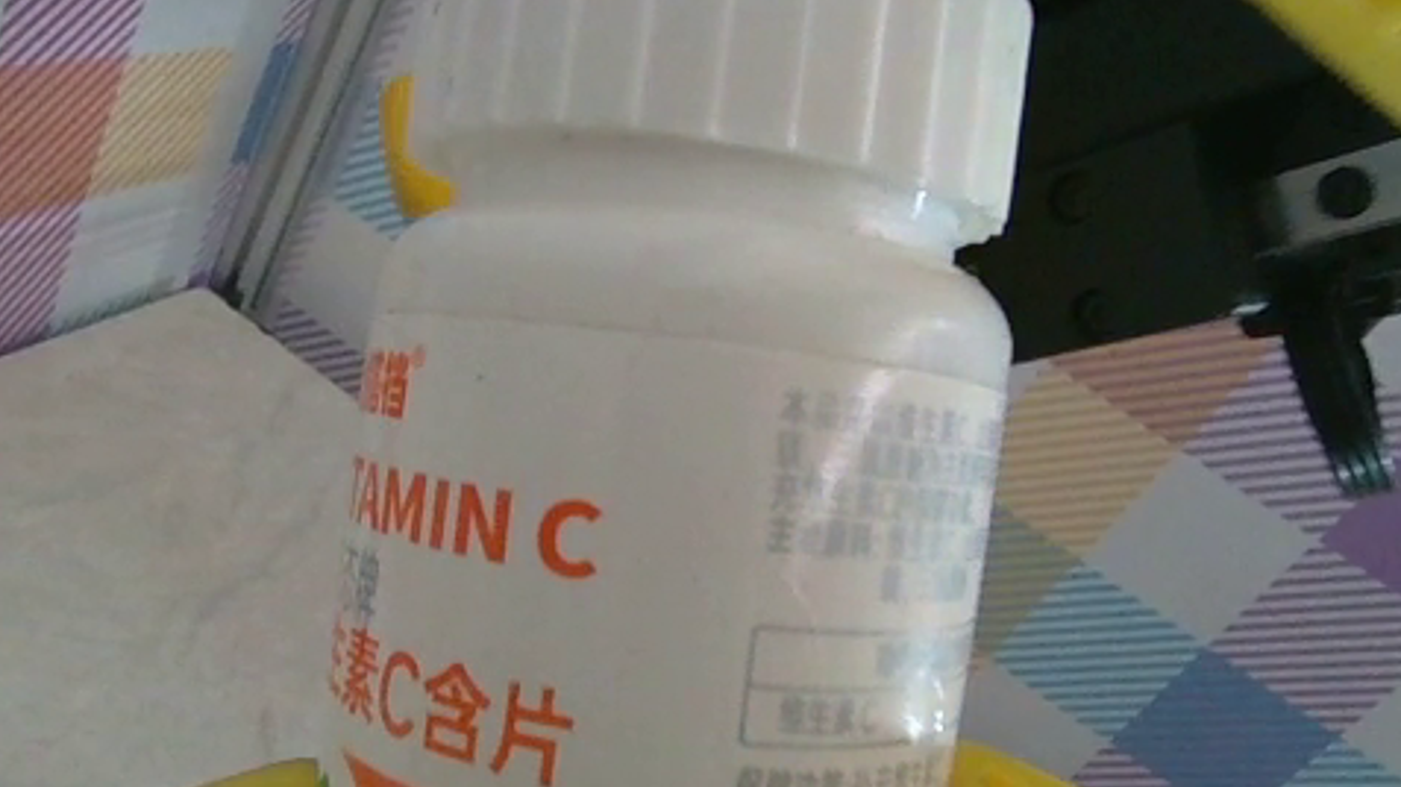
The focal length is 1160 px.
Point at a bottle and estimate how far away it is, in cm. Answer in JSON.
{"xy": [674, 562], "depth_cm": 6.3}
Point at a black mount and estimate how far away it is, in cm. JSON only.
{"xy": [1144, 177], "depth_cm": 14.0}
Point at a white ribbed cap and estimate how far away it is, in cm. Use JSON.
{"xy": [718, 4], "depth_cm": 6.2}
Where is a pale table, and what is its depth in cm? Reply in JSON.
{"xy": [1, 591], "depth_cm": 50.0}
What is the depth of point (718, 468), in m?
0.063
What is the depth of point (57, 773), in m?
0.446
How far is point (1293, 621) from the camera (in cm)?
64.8
